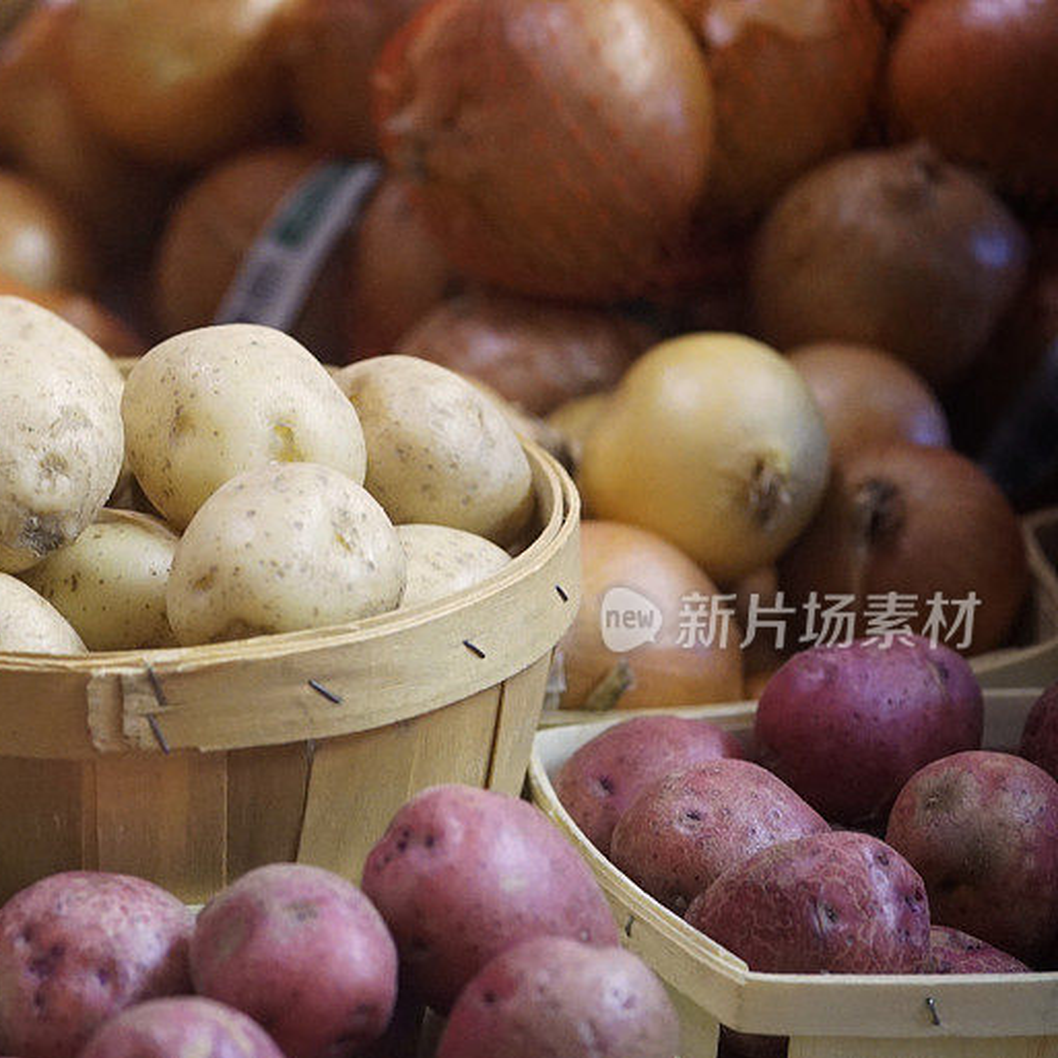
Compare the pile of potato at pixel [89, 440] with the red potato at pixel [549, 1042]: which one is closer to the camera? red potato
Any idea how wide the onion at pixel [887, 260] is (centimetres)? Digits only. 7.3
